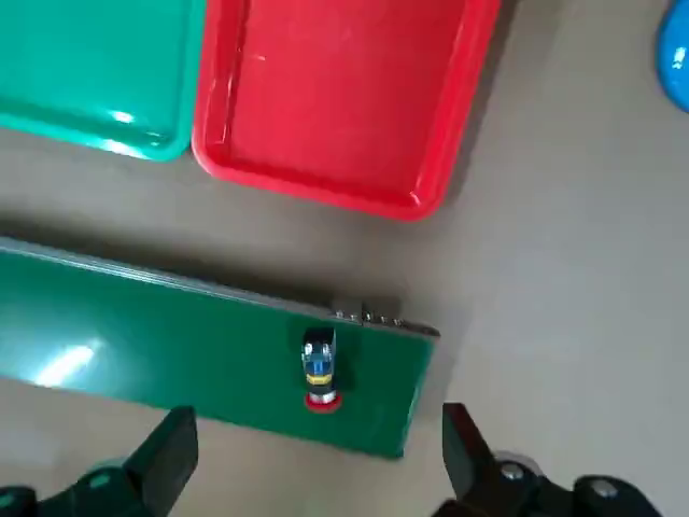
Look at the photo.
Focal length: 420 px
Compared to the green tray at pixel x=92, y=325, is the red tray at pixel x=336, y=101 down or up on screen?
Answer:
up
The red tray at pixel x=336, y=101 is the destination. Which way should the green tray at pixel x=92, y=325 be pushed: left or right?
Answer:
right
